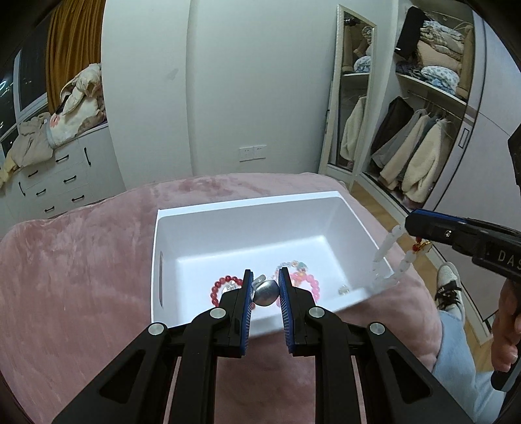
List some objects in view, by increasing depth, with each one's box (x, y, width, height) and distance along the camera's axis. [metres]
1. red bead bracelet: [210, 275, 33, 32], 0.298 m
2. white plastic box: [151, 191, 232, 145], 0.306 m
3. cream fleece jacket: [380, 115, 50, 74], 1.302 m
4. cream fleece jacket: [339, 96, 27, 64], 1.598 m

